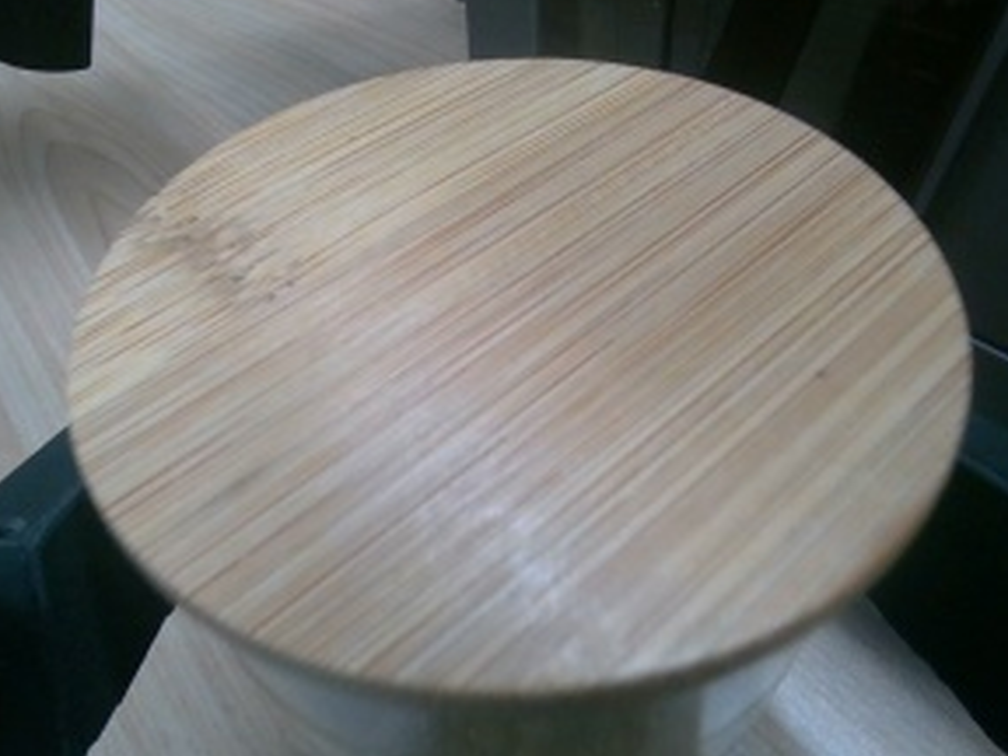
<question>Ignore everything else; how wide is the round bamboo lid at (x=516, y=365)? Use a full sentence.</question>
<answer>The width of the round bamboo lid at (x=516, y=365) is 72 mm.</answer>
